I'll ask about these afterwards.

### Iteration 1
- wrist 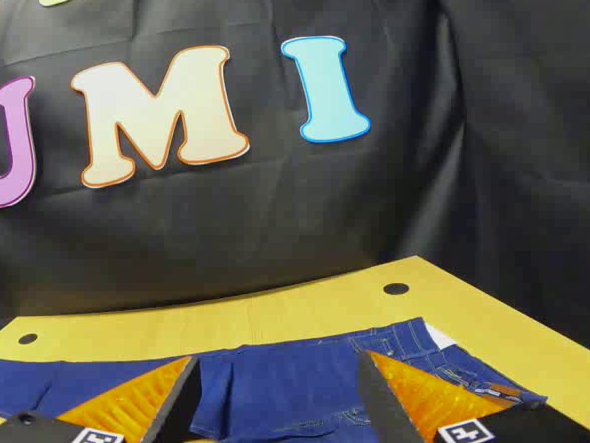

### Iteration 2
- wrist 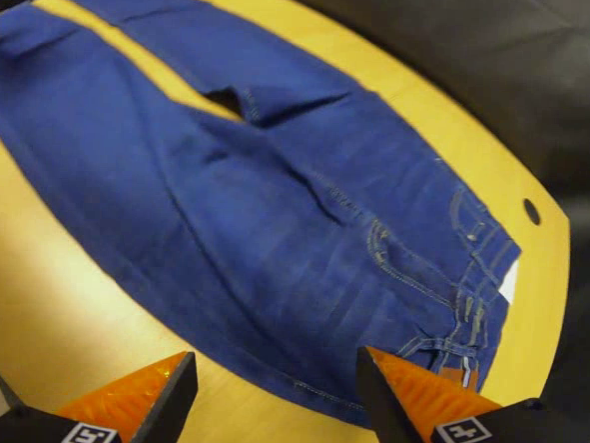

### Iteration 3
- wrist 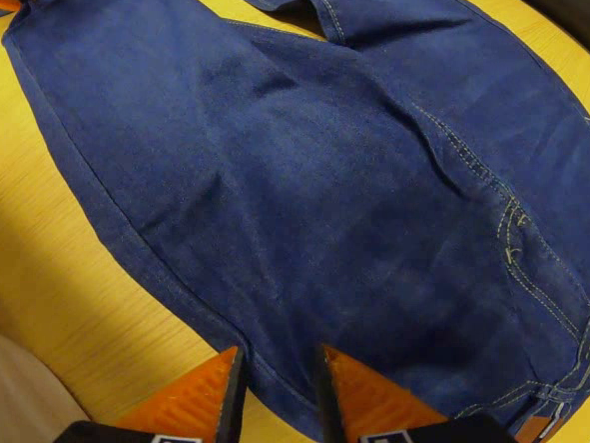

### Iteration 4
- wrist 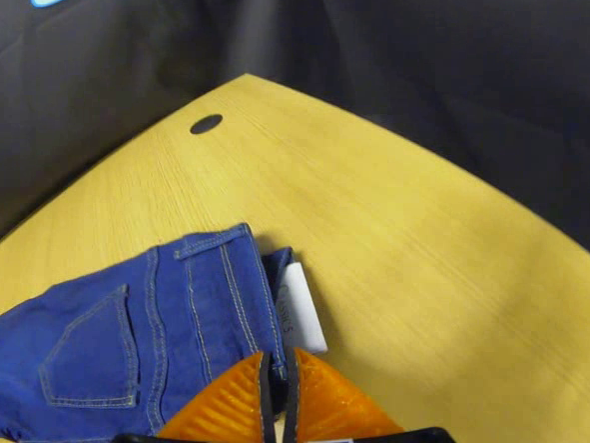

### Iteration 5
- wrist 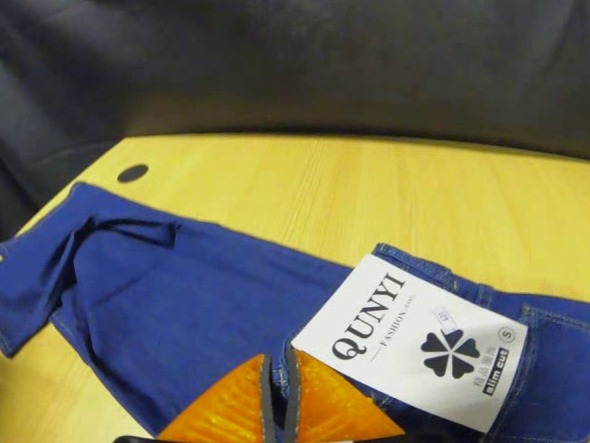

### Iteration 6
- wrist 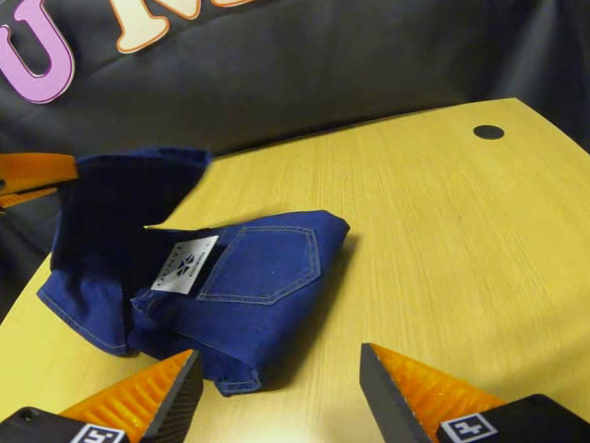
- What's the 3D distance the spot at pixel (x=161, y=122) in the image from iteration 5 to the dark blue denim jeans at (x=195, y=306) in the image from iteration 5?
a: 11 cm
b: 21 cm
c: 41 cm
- c
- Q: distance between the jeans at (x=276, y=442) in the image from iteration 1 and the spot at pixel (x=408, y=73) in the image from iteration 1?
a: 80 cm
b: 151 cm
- a
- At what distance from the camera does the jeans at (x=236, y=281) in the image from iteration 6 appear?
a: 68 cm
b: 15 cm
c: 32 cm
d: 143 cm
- c
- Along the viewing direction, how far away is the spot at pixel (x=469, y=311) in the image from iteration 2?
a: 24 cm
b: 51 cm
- a
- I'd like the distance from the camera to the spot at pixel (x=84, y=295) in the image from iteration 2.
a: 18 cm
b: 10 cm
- a
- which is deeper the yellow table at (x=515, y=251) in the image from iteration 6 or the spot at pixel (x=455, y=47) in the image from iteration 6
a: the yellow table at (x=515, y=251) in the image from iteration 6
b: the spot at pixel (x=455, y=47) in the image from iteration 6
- b
